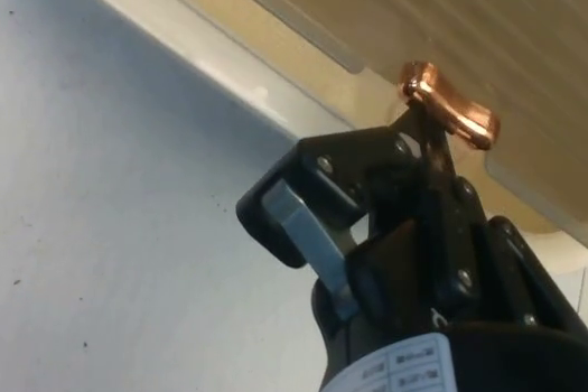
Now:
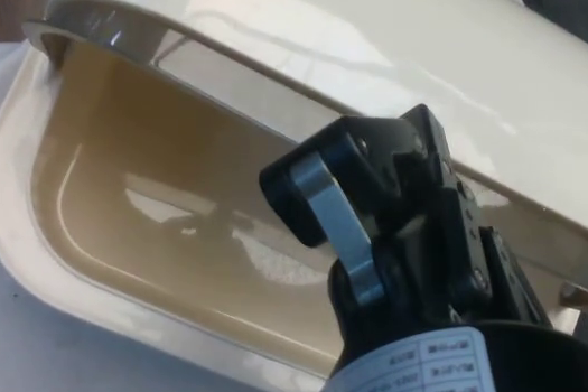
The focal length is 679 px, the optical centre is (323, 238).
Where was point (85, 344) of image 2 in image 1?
[91, 92]
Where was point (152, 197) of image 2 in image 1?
out of view
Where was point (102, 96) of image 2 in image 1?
out of view
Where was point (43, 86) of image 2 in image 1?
out of view
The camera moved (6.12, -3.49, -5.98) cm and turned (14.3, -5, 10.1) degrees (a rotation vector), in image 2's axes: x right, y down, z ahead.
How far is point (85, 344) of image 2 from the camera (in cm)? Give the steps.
Match in image 1: (91, 92)
Lens distortion: small
Corrected for the turn = (91, 92) rotated by (-14.3, 5, -10.1) degrees = (152, 300)
Shift in x = 152 - 85 = 67 px
Pixels from centre = 152 - 323 = -171 px
Depth = (focal length × move right - pixels from centre × move ahead) / shift = (679 × 6.12 - (-171) × (-5.98)) / 67 = (4155.48 - 1022.58) / 67 = 3132.9 / 67 = 46.8 cm
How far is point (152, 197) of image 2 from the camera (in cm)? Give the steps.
Match in image 1: out of view, so can't triangulate
Depth by eye ≈ 48.3 cm
